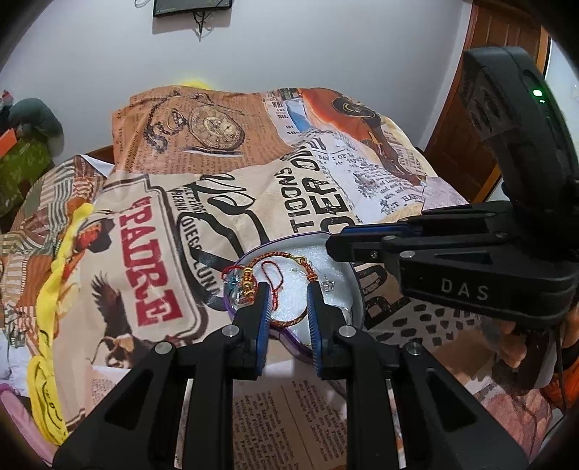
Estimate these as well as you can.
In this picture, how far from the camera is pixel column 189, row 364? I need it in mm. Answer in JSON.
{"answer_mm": 64}

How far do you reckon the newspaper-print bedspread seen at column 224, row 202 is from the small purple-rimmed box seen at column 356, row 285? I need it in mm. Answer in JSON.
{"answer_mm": 158}

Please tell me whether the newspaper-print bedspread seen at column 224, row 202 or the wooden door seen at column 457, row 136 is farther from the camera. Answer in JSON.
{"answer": "wooden door"}

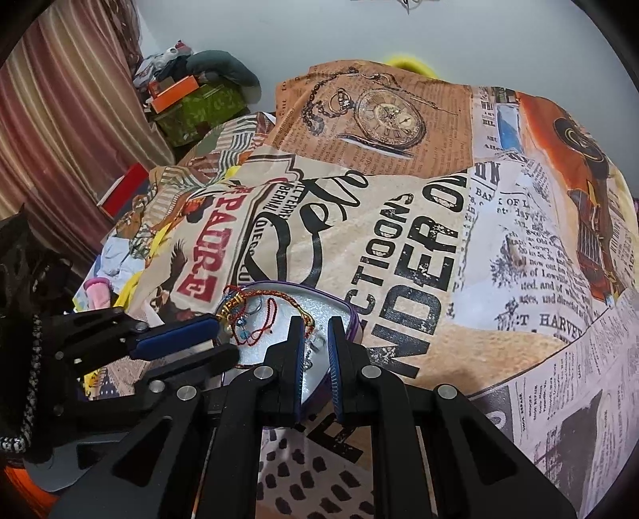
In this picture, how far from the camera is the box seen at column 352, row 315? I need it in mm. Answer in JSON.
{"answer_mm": 142}

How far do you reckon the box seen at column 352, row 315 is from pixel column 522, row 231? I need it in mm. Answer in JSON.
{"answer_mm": 172}

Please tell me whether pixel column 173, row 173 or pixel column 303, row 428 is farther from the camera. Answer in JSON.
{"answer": "pixel column 173, row 173"}

